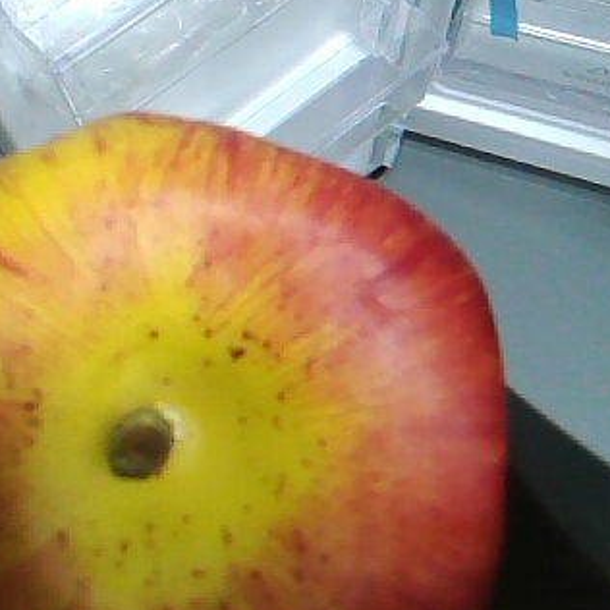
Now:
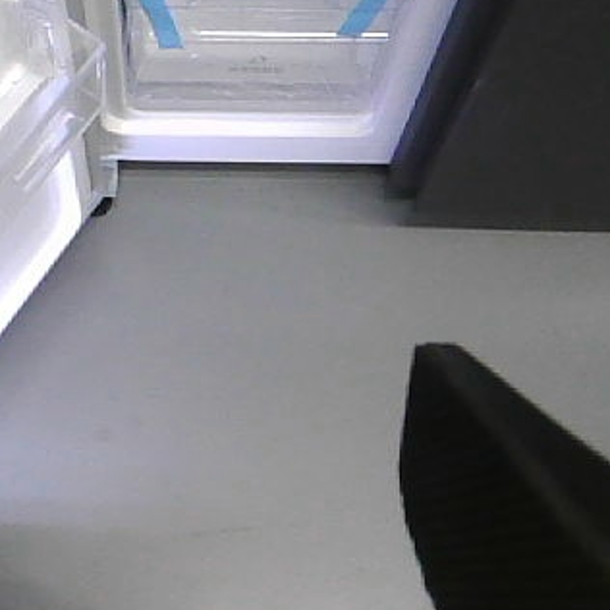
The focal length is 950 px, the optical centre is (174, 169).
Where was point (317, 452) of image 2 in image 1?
hidden
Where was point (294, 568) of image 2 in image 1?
hidden
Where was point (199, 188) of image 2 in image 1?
[483, 181]
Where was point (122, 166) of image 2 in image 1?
[406, 137]
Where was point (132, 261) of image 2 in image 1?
hidden
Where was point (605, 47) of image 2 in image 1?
out of view
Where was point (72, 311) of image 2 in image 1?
hidden
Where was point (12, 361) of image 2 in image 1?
hidden
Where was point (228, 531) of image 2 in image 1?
hidden
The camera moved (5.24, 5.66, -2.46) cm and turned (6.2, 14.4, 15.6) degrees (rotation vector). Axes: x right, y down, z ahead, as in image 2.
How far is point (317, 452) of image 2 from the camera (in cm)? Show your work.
Match in image 1: hidden, so can't triangulate
Depth ~ 107.0 cm
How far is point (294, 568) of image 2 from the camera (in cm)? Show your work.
Match in image 1: hidden, so can't triangulate
Depth ~ 101.3 cm
